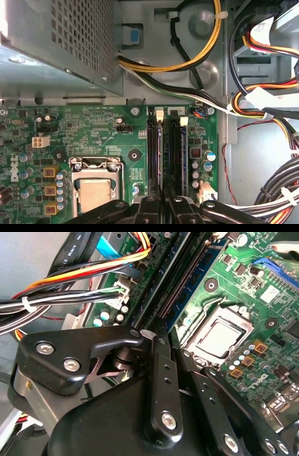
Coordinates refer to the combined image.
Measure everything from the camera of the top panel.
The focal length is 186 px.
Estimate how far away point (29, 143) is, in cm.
18.4
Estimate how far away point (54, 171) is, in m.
0.176
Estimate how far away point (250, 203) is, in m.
0.196
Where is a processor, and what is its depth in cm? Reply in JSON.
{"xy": [95, 194], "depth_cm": 17.7}
